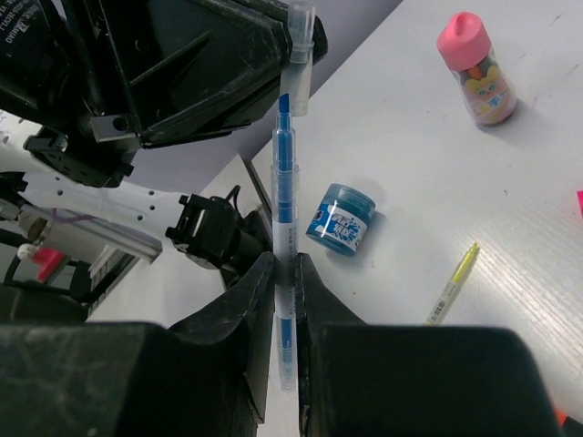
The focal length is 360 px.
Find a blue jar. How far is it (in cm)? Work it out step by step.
Pixel: (342, 218)
Opposite edges: (328, 247), (356, 190)
Size in the image = sqrt((356 - 328)^2 + (247 - 190)^2) = 64 px
True size ≈ 7.5 cm
Depth = focal length * true size / size in the image = 360 * 7.5 / 64 = 42.2 cm
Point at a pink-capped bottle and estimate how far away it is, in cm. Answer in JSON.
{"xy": [465, 45], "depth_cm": 32.2}
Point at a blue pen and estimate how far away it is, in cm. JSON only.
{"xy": [284, 168], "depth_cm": 12.7}
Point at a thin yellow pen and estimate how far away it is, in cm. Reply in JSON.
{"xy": [460, 275], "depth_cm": 34.6}
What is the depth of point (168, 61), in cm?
13.8
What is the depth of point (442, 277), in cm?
36.0
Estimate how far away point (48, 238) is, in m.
0.956
